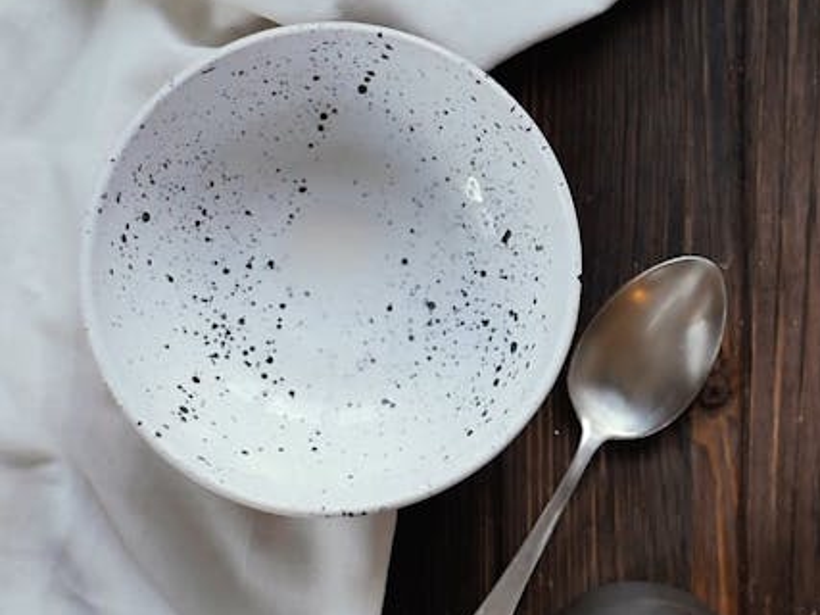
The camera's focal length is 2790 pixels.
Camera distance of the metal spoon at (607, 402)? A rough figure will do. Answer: 0.88 m
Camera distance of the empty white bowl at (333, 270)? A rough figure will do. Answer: 0.89 m
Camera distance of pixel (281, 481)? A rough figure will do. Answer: 0.86 m
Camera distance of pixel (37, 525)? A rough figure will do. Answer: 0.85 m
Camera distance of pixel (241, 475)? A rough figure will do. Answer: 0.85 m
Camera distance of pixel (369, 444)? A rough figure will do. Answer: 0.88 m
